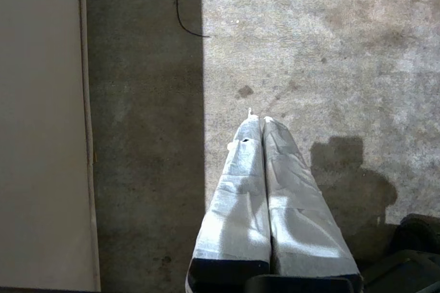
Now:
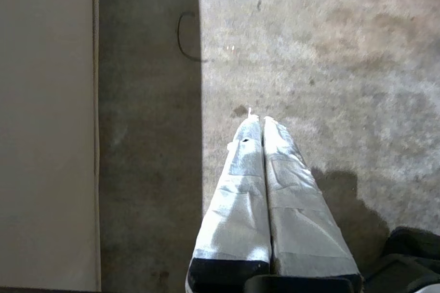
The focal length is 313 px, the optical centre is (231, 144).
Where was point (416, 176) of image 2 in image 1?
[432, 162]
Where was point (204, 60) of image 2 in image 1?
[205, 36]
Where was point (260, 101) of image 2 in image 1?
[267, 81]
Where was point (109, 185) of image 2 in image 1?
[107, 170]
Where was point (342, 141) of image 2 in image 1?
[354, 124]
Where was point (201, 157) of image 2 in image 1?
[204, 141]
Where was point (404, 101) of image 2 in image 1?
[424, 81]
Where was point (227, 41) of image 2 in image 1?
[231, 14]
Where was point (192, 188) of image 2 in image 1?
[194, 173]
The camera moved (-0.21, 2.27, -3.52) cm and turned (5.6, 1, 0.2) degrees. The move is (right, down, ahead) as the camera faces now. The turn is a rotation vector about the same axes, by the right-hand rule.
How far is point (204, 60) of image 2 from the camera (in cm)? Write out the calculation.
Match in image 1: (205, 36)
Lens distortion: small
Without the rotation = (205, 36) rotated by (-5.6, -1, -0.2) degrees = (200, 69)
Parallax in y = 69 - 60 = 9 px, too small to triangulate
Estimated depth ≈ 56.0 cm
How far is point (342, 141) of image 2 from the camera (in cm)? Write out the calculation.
Match in image 1: (354, 124)
Lens distortion: small
Without the rotation = (354, 124) rotated by (-5.6, -1, -0.2) degrees = (348, 154)
Parallax in y = 154 - 141 = 13 px
Pixels from centre = 154 - 144 = 10 px
Depth = (focal length · move down - pixels from centre · move ahead) / parallax = (313 · 2.27 - 10 · (-3.52)) / 13 = (710.51 - (-35.2)) / 13 = 745.71 / 13 = 57.4 cm
